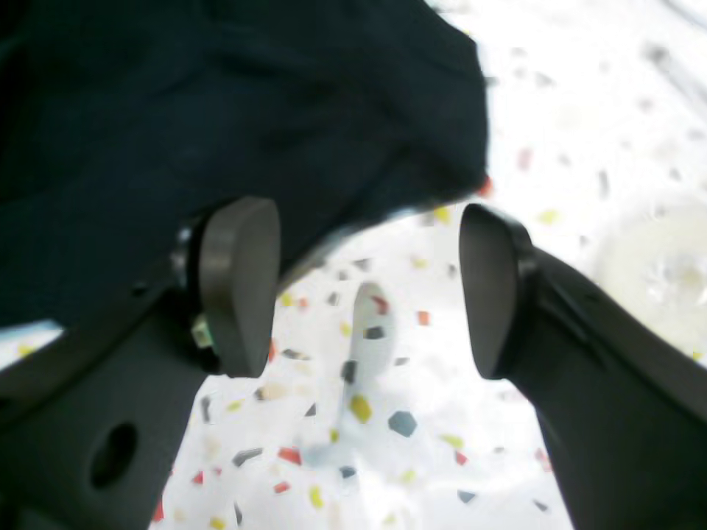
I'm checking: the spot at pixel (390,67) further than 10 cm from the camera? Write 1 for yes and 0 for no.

1

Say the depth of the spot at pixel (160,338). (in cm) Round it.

8 cm

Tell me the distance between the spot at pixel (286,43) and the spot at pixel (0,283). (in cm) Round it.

23 cm

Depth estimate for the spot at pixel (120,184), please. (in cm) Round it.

24 cm

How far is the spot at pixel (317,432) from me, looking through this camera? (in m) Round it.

0.22 m

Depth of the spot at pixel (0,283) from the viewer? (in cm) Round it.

25 cm

